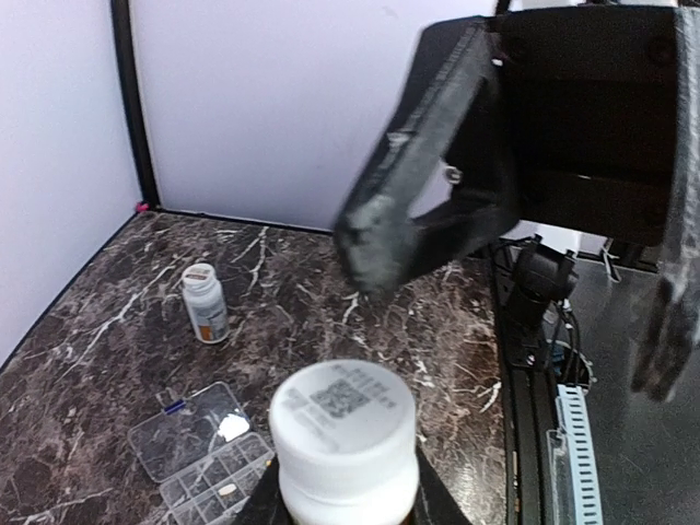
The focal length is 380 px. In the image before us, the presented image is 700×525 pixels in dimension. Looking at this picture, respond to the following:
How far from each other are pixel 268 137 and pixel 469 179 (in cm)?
62.3

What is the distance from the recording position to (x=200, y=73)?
0.61m

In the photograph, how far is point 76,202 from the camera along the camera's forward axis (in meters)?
0.57

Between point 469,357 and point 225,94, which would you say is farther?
point 225,94

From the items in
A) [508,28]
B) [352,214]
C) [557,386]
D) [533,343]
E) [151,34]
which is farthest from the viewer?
[151,34]

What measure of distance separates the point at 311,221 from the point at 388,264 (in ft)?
2.30

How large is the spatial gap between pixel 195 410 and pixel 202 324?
110 mm

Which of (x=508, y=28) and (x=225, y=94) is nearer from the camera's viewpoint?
(x=508, y=28)

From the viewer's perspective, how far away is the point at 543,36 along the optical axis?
0.249ft

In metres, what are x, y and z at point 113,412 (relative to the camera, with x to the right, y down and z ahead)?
(-0.282, 0.184, 0.381)

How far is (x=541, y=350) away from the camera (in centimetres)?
47.7

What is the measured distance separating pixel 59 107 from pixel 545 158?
698mm

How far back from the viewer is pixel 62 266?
21.72 inches

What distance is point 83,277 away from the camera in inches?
22.11

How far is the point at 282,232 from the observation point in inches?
27.01

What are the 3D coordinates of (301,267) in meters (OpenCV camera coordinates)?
(-0.065, 0.005, 0.610)

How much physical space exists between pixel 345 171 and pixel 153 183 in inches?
17.47

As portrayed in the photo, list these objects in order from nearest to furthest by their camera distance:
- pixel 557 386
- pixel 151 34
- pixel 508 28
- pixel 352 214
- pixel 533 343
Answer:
pixel 352 214, pixel 508 28, pixel 557 386, pixel 533 343, pixel 151 34

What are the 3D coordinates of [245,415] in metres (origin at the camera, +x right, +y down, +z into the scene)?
(-0.111, 0.176, 0.405)

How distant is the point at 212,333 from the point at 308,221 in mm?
360

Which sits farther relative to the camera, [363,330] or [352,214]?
[363,330]

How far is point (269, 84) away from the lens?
0.60 m

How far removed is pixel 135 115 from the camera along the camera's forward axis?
25.98 inches
